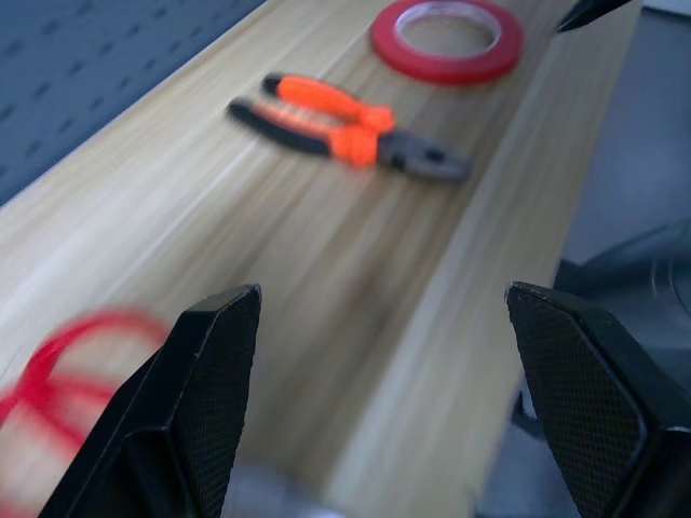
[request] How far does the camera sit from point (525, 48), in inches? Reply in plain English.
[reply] Point (525, 48) lies at roughly 13.1in from the camera.
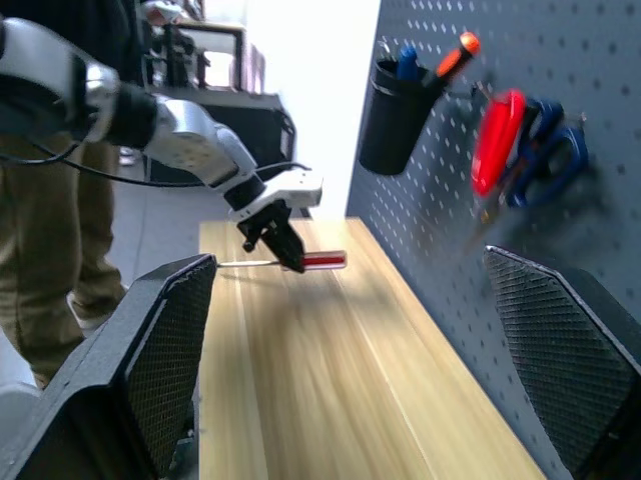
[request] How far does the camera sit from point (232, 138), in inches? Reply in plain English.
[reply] Point (232, 138) lies at roughly 16.6in from the camera.
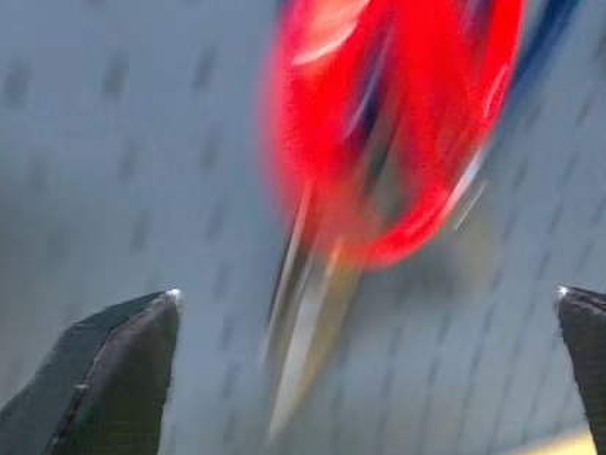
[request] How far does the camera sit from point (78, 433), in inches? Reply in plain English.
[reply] Point (78, 433) lies at roughly 2.5in from the camera.
